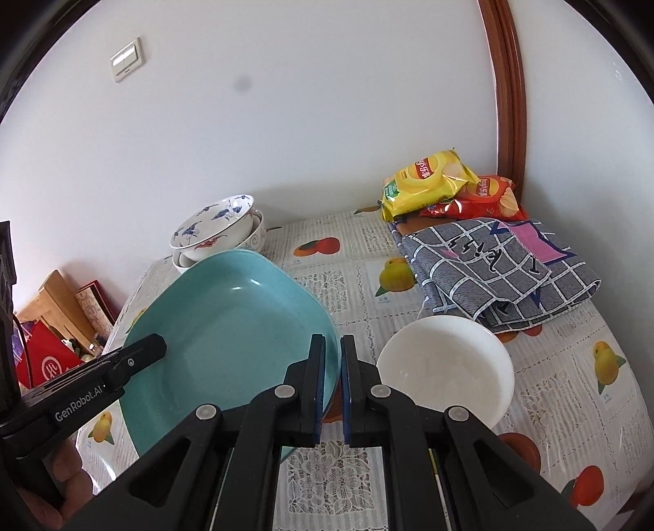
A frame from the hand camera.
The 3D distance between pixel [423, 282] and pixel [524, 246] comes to 0.174 meters.
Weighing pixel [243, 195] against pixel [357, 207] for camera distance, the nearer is pixel [243, 195].
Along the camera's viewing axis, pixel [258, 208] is 0.536 meters out.
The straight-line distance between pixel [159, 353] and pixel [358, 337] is 0.218 meters.
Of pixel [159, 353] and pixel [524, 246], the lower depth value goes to pixel [159, 353].
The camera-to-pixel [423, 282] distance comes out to 0.307 meters.
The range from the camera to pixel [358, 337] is 0.296 meters.
